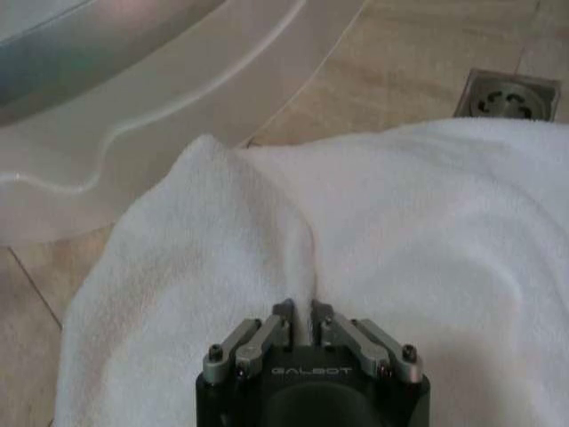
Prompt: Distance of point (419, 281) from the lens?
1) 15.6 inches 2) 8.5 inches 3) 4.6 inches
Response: 2

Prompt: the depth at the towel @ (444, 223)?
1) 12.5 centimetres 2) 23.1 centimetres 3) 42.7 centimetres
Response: 2

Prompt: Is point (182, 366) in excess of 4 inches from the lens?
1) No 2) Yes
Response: 2

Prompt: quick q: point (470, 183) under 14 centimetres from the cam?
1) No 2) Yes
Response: 1

